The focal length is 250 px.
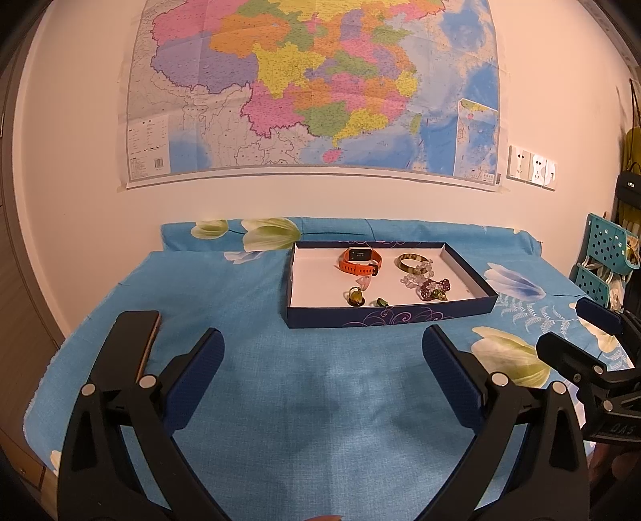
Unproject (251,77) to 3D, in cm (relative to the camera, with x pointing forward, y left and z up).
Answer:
(37.9, 14.0, 35.9)

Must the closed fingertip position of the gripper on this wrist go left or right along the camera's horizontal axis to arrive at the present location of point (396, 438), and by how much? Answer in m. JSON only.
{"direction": "right", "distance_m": 0.062}

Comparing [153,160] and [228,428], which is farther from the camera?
[153,160]

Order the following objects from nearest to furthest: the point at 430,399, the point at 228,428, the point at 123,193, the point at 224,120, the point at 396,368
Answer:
the point at 228,428
the point at 430,399
the point at 396,368
the point at 224,120
the point at 123,193

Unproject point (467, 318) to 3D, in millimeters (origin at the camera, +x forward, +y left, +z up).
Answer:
(296, -204, -84)

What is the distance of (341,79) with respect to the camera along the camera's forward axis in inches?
15.23

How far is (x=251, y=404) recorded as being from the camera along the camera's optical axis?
0.188 meters

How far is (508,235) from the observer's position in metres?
0.530

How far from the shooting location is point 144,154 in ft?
1.393

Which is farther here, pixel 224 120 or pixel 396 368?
pixel 224 120

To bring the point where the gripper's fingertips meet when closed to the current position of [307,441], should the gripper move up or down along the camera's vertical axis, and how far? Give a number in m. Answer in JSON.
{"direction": "down", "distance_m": 0.113}

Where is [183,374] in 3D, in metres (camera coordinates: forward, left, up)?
(0.069, 0.048, -0.040)

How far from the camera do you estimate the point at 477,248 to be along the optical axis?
51.1 cm

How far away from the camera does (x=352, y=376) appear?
8.79 inches

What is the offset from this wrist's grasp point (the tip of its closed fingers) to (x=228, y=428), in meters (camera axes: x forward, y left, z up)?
(0.032, 0.080, -0.109)

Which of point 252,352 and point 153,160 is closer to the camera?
point 252,352

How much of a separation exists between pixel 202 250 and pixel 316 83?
0.421 meters

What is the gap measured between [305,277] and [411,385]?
0.228m

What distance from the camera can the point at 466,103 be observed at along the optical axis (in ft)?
1.329

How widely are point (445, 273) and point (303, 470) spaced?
1.246 feet

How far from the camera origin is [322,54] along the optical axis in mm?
361

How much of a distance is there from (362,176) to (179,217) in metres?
0.419

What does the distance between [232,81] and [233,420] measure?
1.803ft

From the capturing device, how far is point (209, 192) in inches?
18.91

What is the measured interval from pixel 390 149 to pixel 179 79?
0.489 metres

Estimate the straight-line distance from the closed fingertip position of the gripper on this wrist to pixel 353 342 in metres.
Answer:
0.152

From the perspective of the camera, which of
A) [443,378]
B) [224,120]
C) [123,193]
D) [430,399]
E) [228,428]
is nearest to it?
[443,378]
